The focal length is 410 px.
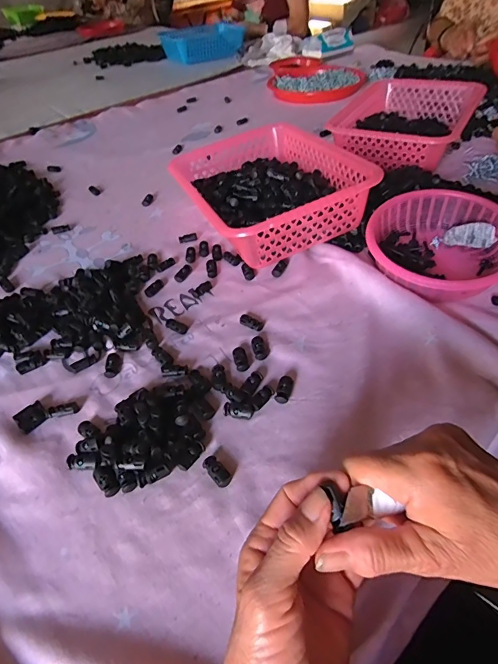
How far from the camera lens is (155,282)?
0.53 m

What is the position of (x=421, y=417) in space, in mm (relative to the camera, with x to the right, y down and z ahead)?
(156, 77, 370)

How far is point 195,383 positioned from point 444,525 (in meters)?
0.26

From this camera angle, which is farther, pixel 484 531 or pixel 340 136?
pixel 340 136

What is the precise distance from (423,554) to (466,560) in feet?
0.07

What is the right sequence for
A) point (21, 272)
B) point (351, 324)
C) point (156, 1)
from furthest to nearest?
point (156, 1) > point (21, 272) > point (351, 324)

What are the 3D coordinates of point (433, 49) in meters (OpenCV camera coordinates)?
(0.532, -0.817, 1.202)

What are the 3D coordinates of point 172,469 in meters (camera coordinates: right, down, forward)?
(-0.065, 0.117, 0.347)

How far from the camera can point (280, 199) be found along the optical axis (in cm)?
55.3

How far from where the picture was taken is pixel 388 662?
27.4cm

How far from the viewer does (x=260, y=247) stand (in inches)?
19.56

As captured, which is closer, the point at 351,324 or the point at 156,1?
the point at 351,324

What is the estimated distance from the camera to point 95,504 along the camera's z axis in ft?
1.10

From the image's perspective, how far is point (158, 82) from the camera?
1.19 m

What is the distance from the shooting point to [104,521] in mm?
326

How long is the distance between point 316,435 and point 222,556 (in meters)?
0.13

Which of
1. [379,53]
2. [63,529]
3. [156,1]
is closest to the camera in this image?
[63,529]

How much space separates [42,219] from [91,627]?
59.7 centimetres

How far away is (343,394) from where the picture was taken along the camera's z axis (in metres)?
0.40

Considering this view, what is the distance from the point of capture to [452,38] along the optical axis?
108.1cm

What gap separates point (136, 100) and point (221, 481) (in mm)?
1088

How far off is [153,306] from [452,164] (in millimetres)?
561

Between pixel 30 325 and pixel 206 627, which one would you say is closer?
pixel 206 627
